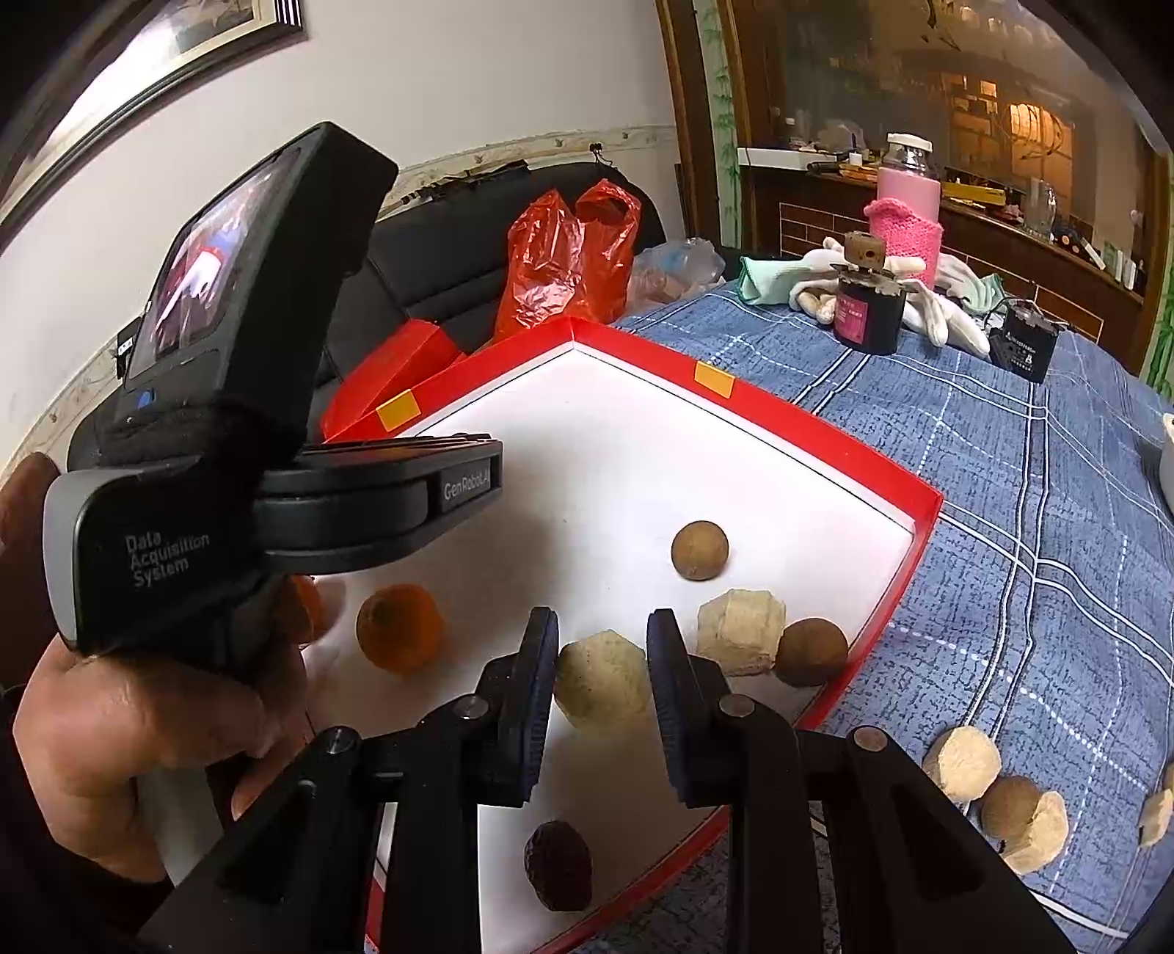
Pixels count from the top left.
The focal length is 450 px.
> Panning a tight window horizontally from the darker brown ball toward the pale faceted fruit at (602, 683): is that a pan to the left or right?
left
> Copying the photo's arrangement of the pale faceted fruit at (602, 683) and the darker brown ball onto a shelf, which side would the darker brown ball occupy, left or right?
right
